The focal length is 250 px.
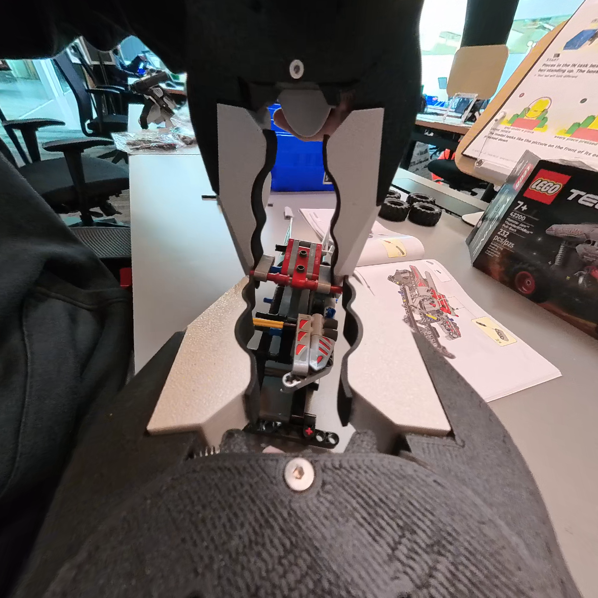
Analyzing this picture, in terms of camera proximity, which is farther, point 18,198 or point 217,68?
point 18,198

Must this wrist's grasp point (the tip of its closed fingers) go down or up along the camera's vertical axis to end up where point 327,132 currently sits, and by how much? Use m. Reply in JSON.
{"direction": "up", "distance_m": 0.077}

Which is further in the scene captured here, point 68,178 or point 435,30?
point 435,30

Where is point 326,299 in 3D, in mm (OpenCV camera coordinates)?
(19, 0, 172)

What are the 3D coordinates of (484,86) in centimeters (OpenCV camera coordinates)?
(112.2, -128.9, 152.1)

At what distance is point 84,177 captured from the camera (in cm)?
118.7

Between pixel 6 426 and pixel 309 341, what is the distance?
175 mm

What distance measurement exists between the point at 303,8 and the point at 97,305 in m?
0.298

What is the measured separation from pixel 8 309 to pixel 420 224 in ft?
1.770

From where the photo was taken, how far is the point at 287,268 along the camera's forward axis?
0.526 feet

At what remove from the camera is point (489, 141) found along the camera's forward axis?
428 mm

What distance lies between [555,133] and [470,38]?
1.819 meters

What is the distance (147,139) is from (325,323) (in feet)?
2.816

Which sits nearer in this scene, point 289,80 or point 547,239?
point 289,80

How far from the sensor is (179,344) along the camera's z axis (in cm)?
8.5

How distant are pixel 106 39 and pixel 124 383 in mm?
292

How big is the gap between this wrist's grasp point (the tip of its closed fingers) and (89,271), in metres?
0.260

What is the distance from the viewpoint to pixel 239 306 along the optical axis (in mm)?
104

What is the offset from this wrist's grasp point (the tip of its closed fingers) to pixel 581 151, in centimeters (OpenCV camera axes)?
(38.4, -18.6, 18.9)

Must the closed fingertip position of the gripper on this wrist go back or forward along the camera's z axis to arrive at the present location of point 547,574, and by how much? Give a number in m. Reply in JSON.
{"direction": "back", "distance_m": 0.111}

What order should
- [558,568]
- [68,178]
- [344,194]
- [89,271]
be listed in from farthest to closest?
[68,178] → [89,271] → [344,194] → [558,568]

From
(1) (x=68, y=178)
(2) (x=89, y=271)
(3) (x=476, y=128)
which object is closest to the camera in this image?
(2) (x=89, y=271)

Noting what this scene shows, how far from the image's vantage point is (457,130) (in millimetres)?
1582

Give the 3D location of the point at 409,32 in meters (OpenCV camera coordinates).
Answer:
(0.041, -0.099, 0.093)

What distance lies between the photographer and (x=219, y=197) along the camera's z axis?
5.35 inches

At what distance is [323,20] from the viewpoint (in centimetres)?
9.2

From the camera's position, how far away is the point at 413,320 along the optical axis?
265 mm
